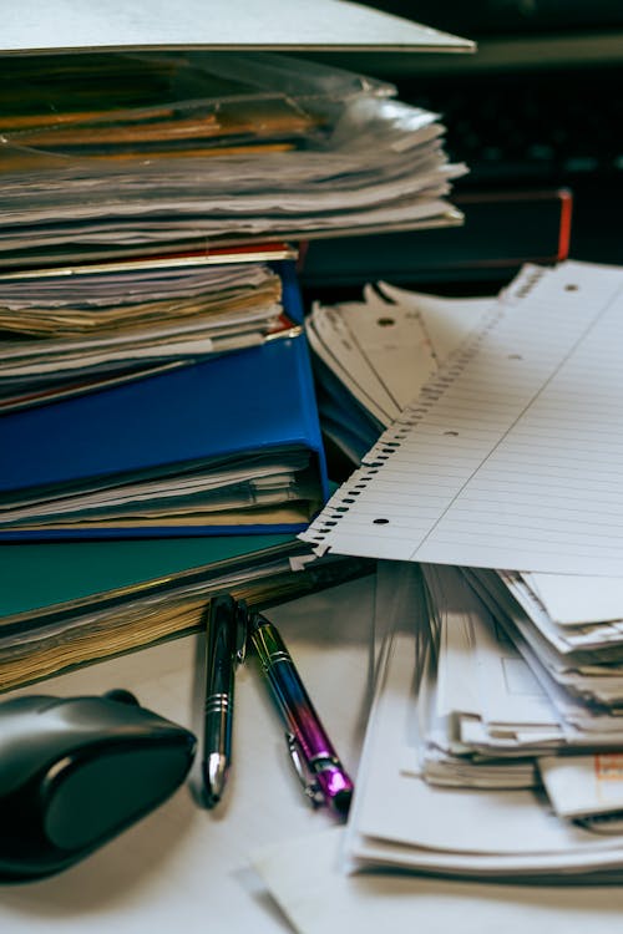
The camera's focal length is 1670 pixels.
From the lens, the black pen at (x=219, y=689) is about 25.9 inches away.
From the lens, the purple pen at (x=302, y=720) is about 25.3 inches away.
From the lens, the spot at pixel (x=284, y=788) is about 24.4 inches away.
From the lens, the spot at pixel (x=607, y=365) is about 33.1 inches away.
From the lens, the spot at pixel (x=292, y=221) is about 31.7 inches away.
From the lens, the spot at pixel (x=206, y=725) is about 25.3 inches away.
